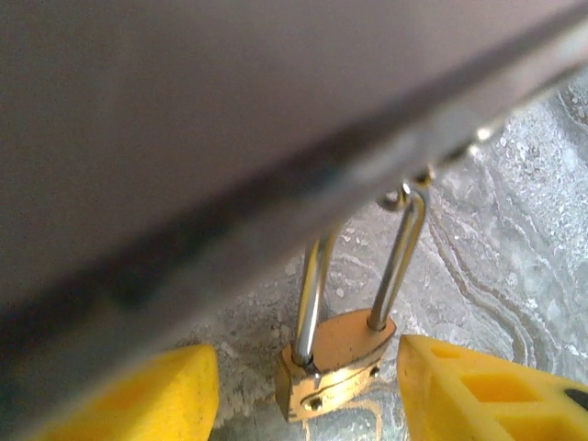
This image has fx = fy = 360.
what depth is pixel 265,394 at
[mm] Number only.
101
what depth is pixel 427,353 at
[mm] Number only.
77
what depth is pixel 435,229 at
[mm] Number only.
134
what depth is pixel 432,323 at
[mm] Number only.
129
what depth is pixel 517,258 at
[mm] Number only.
153
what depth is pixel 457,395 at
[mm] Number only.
62
